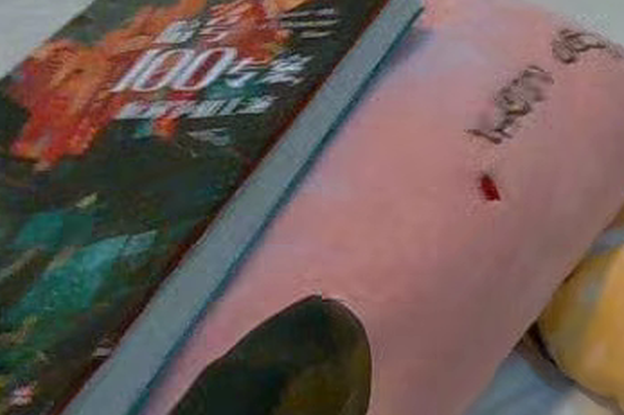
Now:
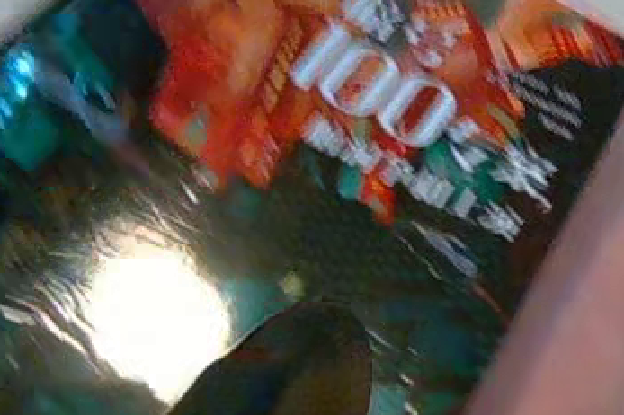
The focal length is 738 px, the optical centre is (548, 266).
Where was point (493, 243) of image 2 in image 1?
moved
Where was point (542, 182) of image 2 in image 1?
moved
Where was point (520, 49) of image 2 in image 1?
moved
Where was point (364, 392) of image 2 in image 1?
on the gripper
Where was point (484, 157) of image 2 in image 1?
moved
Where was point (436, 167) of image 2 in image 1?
moved
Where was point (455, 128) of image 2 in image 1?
moved
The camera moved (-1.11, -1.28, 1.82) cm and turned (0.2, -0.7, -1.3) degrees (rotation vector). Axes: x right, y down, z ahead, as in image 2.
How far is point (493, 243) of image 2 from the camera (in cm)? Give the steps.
Match in image 1: it moved, so can't triangulate
Depth by eye ≈ 19.4 cm
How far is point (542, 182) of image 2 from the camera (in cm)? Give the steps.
Match in image 1: it moved, so can't triangulate
Depth by eye ≈ 20.6 cm
